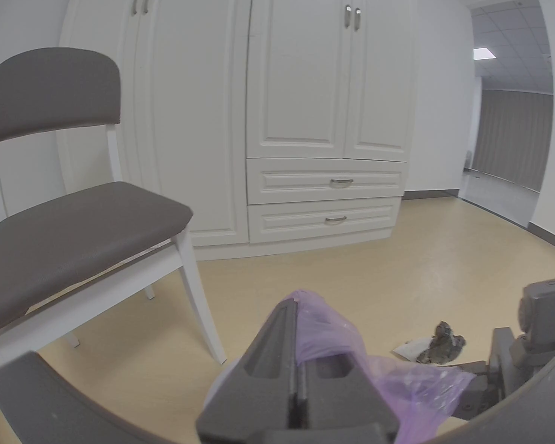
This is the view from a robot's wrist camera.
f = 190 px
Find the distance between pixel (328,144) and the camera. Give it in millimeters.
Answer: 716
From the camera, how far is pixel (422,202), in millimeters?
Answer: 1562
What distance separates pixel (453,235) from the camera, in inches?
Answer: 39.4
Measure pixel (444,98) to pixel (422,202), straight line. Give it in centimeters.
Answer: 106.0
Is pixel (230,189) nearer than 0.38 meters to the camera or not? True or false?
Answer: false
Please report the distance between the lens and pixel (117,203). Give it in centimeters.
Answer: 27.3
